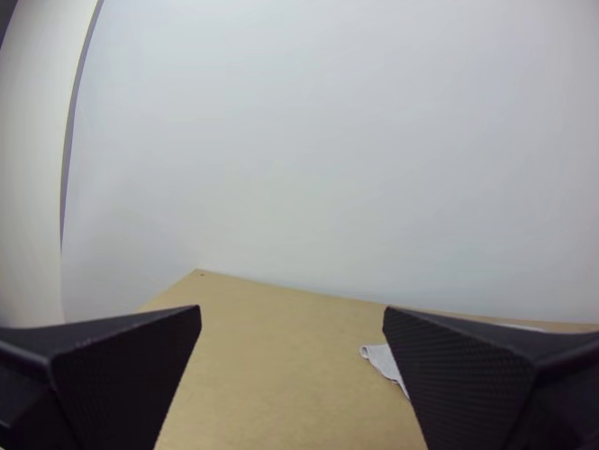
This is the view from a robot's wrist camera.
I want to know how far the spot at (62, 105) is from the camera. 22.6 in from the camera.
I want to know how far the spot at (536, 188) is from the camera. 20.3 in from the camera.
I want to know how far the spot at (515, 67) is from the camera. 18.9 in from the camera.
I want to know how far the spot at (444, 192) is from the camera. 21.1 in from the camera.
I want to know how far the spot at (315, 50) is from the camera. 20.3 in from the camera.
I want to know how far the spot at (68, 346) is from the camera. 1.7 in from the camera.
